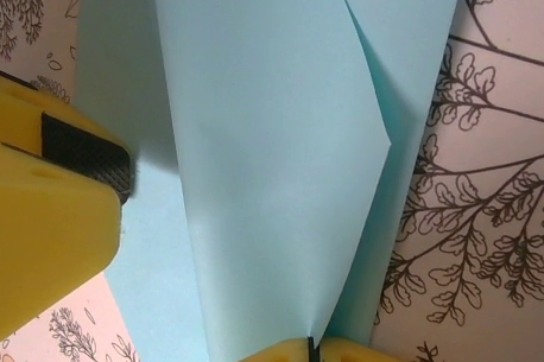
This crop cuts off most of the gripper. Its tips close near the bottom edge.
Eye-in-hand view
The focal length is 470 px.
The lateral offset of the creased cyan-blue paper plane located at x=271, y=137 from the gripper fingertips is 0.008 m left.
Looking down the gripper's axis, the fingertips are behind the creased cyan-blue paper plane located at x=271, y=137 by 0.018 m.
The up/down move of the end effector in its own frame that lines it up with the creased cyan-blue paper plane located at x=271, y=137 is 0.041 m up.
